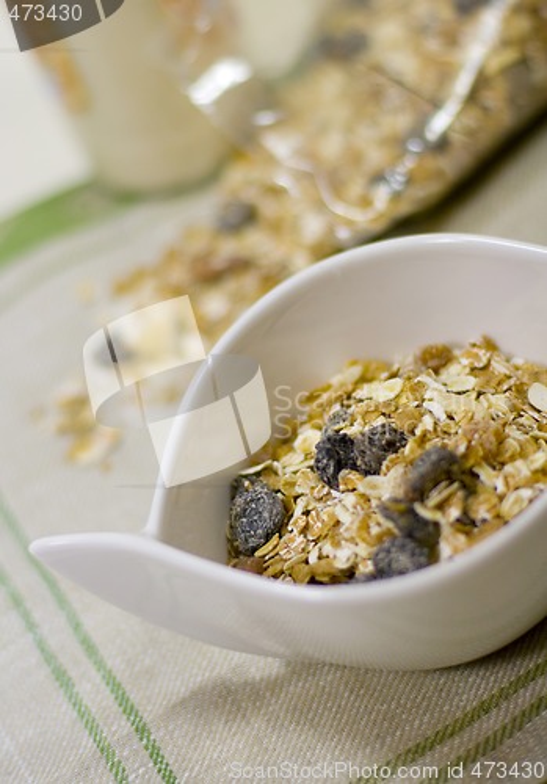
Edge to edge, how wide is the raisin at (254, 518)? Answer: Probably around 1.0 cm.
